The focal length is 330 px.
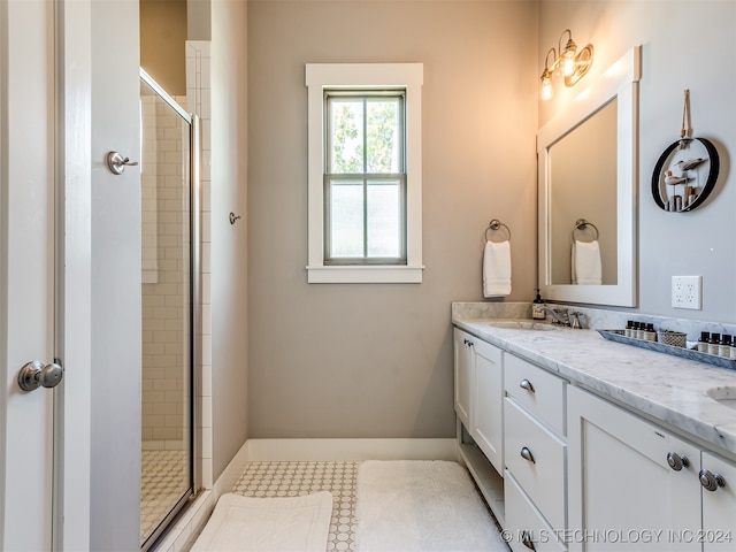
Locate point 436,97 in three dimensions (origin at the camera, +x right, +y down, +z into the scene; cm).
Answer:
(44, -115, 212)

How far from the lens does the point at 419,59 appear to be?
6.93ft

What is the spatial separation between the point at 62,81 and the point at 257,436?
1998 millimetres

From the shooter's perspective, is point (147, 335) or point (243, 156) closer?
point (147, 335)

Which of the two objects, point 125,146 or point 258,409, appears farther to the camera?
point 258,409

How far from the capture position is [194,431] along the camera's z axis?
5.17ft

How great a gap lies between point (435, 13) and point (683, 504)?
258 centimetres

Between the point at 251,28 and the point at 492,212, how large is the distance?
194 cm

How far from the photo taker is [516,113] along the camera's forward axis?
2.12m

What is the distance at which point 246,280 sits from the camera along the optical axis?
6.88 feet

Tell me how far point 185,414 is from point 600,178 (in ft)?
7.41

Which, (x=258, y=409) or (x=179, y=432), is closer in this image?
(x=179, y=432)

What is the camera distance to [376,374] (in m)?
2.11

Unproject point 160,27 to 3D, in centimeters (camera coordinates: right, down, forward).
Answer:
(-129, -155, 204)

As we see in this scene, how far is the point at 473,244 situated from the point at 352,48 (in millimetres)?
1476

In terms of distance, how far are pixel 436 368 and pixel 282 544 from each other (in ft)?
3.94

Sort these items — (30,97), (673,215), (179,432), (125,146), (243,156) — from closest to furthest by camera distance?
(30,97) < (125,146) < (673,215) < (179,432) < (243,156)

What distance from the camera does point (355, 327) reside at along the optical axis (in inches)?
83.5

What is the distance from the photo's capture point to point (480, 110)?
83.3 inches

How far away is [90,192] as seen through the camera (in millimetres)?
802

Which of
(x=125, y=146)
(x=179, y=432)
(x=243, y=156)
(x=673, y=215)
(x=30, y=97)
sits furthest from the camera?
(x=243, y=156)

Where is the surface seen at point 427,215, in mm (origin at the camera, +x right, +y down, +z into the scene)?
(382, -390, 2125)

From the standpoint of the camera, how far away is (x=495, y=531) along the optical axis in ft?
4.75
